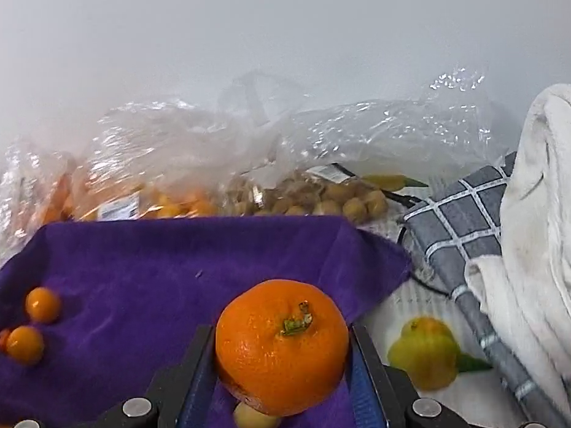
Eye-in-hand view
The large orange seen at 282,336 is approximately 3.7 cm in width.
The distance from the camera to the large orange seen at 282,336 is 9.9 cm.
From where the picture was taken, the grey checked cloth is about 27.7 cm away.
As the crow flies, the purple towel seen at 135,286 to the grey checked cloth seen at 456,228 is 27.6 cm.
